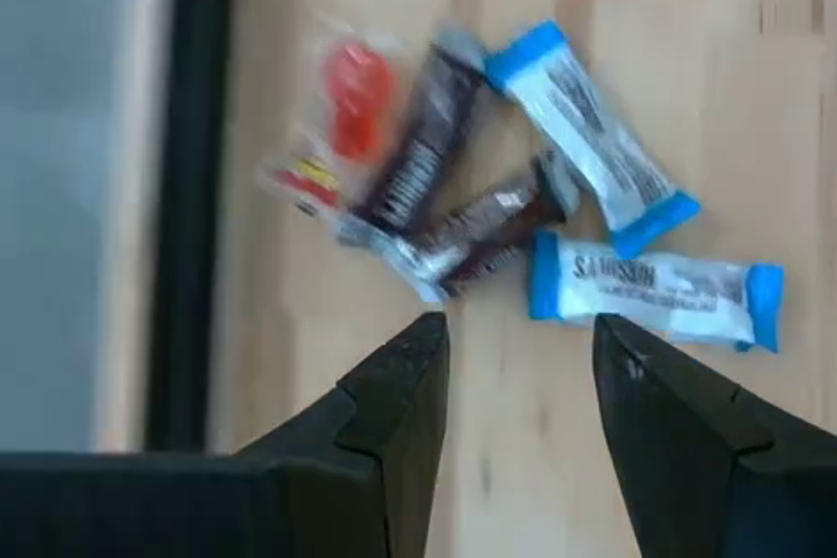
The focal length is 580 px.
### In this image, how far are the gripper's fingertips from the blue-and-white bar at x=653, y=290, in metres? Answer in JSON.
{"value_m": 0.109}

